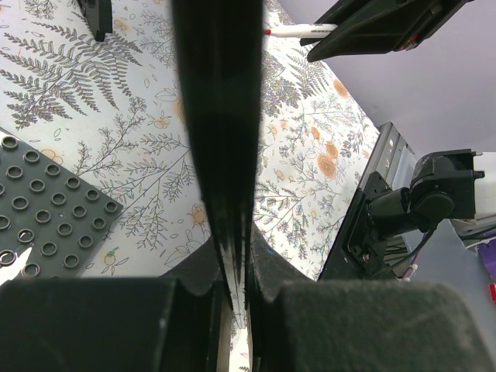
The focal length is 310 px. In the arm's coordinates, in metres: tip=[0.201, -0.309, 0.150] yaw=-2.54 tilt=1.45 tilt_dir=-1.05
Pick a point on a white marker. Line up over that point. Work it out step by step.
White marker: at (302, 31)
Going straight down, the gripper lands at: (144, 280)
Gap right in the image ≈ 0.038 m
Gap up in the image ≈ 0.163 m
Image right, in the arm's axes = (cos(yaw), sin(yaw)) = (cos(-2.54), sin(-2.54)) = (-0.824, -0.566)
Image up, in the arm's axes = (-sin(yaw), cos(yaw)) = (0.566, -0.824)
Move = gap right * image right + gap up * image up = 0.038 * (-0.824, -0.566) + 0.163 * (0.566, -0.824) = (0.061, -0.156) m
Target = tip + move = (0.201, -0.309) + (0.061, -0.156) = (0.262, -0.465) m
Length of the move = sqrt(0.061^2 + (-0.156)^2) = 0.168 m
Lined up to begin with (within 0.02 m)? 0.168 >= 0.02, so no
